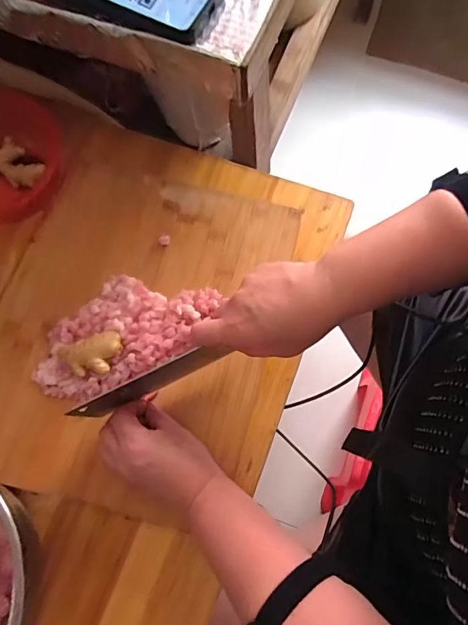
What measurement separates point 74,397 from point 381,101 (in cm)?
126.6

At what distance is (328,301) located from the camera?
1.079 ft

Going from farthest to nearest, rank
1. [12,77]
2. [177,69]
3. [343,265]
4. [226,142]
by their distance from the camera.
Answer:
[226,142] → [12,77] → [177,69] → [343,265]

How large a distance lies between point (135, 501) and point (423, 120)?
1.38 metres

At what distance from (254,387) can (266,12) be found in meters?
0.37

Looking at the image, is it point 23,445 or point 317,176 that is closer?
point 23,445

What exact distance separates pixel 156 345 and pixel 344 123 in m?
1.16

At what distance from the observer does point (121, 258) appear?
55.3 centimetres

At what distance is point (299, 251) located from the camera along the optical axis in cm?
52.8

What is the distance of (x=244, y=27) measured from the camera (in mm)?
405

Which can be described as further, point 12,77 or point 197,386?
point 12,77

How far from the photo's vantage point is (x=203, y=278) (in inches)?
20.35

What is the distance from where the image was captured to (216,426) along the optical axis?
46.3cm

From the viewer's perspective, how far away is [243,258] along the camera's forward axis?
52.4 centimetres

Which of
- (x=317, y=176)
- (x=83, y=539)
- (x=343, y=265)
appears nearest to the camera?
(x=343, y=265)

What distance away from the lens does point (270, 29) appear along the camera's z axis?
41.7 centimetres

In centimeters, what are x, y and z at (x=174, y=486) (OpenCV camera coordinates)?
(-5.5, 16.4, 38.9)

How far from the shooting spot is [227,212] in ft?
1.76

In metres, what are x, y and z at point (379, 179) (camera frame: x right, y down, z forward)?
(0.524, -0.465, 1.503)

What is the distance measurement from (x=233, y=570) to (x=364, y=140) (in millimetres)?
1386

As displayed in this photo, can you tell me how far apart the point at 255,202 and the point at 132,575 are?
1.472ft

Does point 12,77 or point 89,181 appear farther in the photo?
point 12,77

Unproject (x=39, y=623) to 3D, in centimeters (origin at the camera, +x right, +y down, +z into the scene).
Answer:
(-20.0, 32.4, 43.2)
